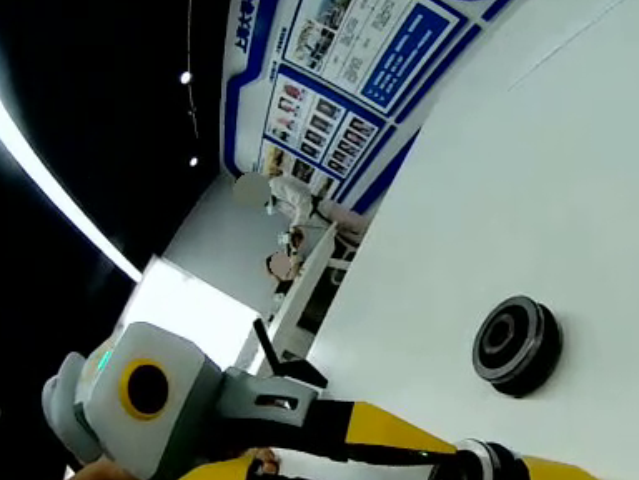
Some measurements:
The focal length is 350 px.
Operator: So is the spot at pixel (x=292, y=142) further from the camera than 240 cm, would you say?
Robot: Yes.
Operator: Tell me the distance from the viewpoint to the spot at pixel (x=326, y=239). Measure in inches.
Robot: 83.4 in.
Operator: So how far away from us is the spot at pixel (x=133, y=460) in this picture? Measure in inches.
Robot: 4.4 in.
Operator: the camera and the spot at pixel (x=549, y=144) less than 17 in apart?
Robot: Yes.
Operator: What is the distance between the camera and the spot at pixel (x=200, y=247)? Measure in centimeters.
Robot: 435.0 cm.
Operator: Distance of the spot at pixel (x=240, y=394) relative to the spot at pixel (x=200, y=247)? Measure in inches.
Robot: 174.8 in.
